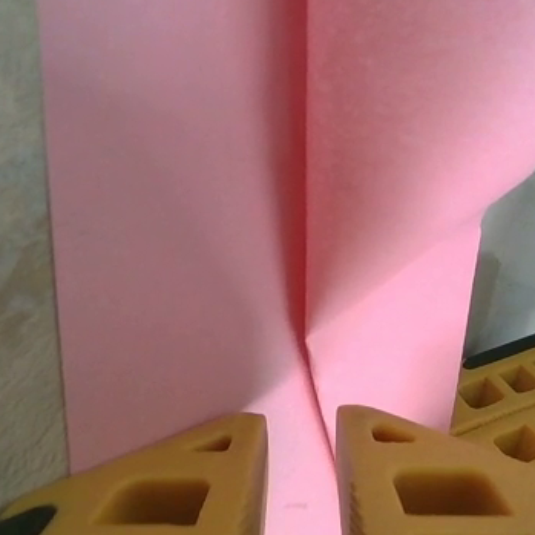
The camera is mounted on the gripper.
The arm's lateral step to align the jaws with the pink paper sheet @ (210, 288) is 0.5 inches to the left.
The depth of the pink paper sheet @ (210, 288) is 3.1 inches.
